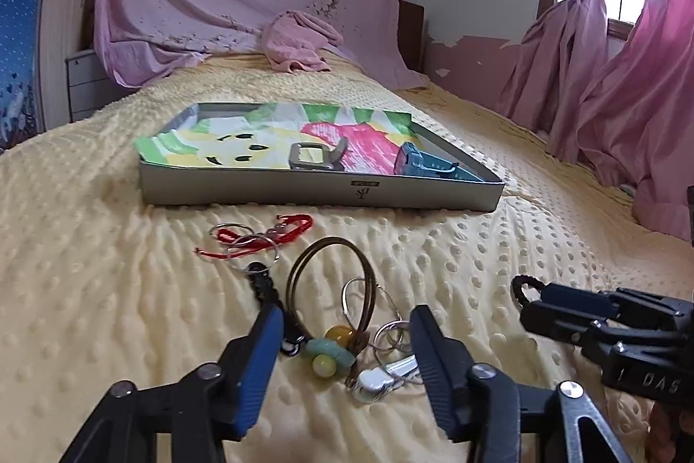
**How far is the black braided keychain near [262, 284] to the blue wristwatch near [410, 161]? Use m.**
0.184

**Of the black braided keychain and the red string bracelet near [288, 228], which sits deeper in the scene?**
red string bracelet

